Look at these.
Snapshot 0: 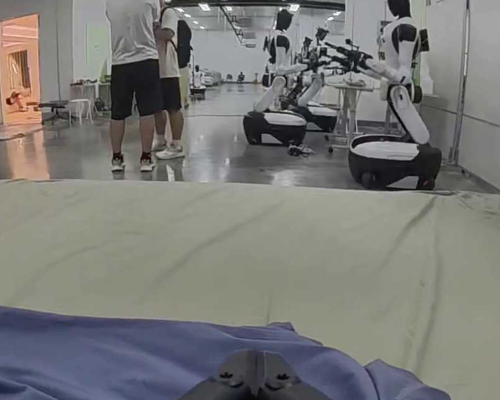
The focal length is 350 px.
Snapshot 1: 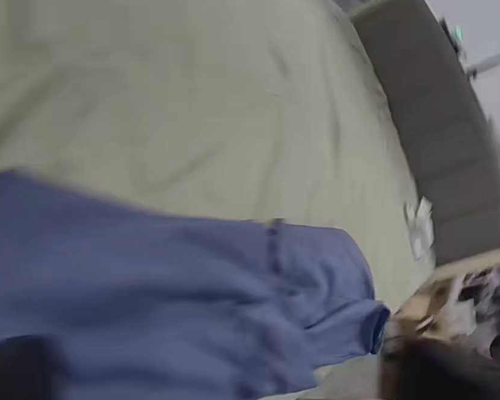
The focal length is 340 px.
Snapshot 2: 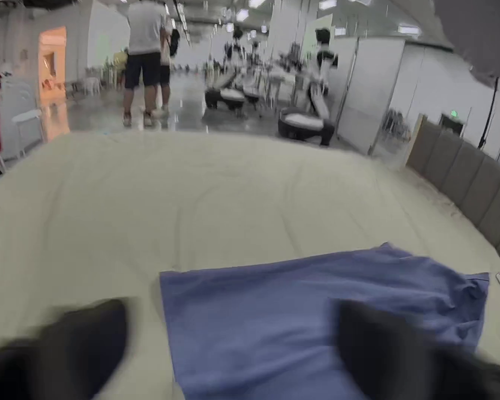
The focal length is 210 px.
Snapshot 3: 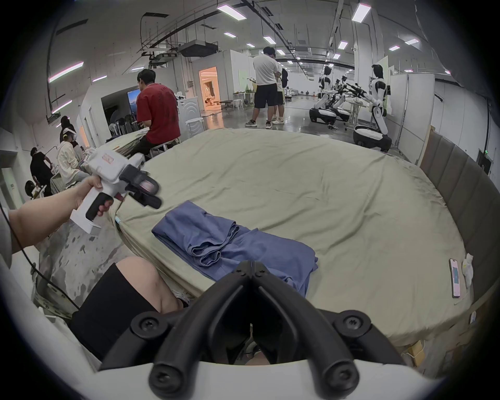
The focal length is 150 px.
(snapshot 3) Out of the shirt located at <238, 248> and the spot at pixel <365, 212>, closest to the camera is the shirt located at <238, 248>.
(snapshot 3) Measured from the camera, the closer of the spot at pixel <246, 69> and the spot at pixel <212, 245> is the spot at pixel <212, 245>.
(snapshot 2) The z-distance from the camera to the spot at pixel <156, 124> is 7.9 feet.
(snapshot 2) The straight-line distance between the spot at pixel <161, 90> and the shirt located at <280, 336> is 10.4 feet.
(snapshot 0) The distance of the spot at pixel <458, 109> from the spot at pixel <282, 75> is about 6.4 feet.
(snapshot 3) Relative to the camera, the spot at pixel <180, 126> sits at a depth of 7.6 feet.
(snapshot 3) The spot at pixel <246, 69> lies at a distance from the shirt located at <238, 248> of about 28.6 feet.
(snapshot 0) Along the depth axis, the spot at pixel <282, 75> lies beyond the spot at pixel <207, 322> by 11.2 feet.
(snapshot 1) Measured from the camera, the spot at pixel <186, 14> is 1.2 feet away.
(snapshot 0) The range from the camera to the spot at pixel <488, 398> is 1.0 feet.
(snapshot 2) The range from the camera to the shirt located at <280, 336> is 0.8 feet.
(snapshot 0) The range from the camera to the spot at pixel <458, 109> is 10.1 feet.
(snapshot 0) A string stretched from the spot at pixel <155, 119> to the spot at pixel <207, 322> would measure 9.3 feet.
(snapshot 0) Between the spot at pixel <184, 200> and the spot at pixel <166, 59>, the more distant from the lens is the spot at pixel <166, 59>.
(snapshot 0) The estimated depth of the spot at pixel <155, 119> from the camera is 10.0 feet.
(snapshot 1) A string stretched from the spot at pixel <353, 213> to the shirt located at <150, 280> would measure 1.5 feet.
